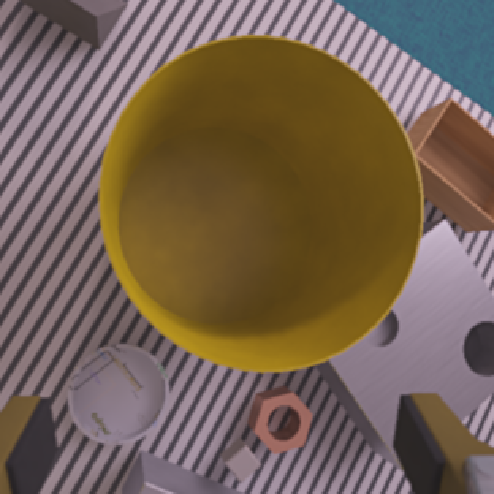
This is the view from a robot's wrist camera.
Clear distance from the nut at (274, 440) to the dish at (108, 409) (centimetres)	6.2 centimeters
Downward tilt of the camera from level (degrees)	75°
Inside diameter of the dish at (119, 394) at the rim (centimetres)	6.2 centimeters
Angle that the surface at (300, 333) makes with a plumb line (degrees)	3°
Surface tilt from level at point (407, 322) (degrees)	1°
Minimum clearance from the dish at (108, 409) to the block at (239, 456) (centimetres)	5.3 centimeters
